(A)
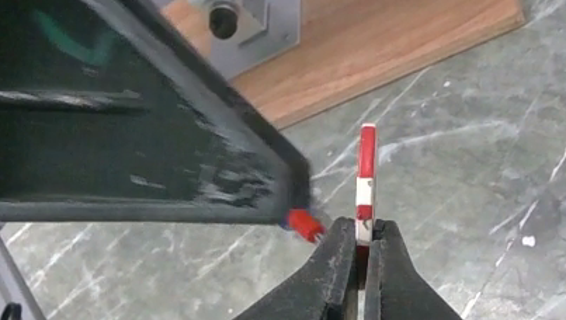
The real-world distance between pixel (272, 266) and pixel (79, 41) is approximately 30.2 cm.
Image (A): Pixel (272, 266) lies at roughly 41.6 cm from the camera.
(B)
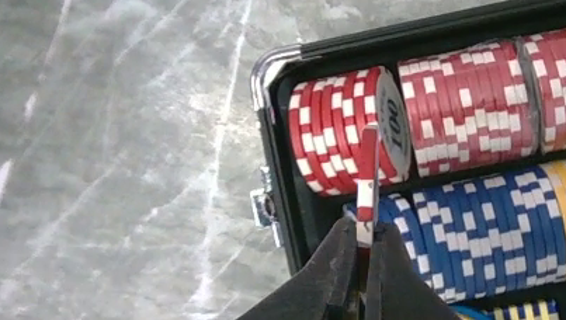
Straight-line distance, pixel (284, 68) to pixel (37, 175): 11.8 cm.
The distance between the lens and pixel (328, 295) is 9.4 cm.
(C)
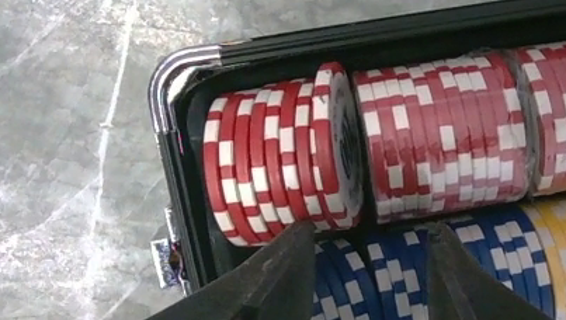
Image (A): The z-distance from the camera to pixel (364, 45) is 44.0 cm.
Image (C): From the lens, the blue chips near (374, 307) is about 15.0 cm away.
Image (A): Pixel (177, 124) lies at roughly 12.9 cm from the camera.
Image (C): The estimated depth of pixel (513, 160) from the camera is 13.8 cm.
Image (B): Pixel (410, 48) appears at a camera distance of 19.9 cm.
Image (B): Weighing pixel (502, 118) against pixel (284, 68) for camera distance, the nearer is pixel (502, 118).
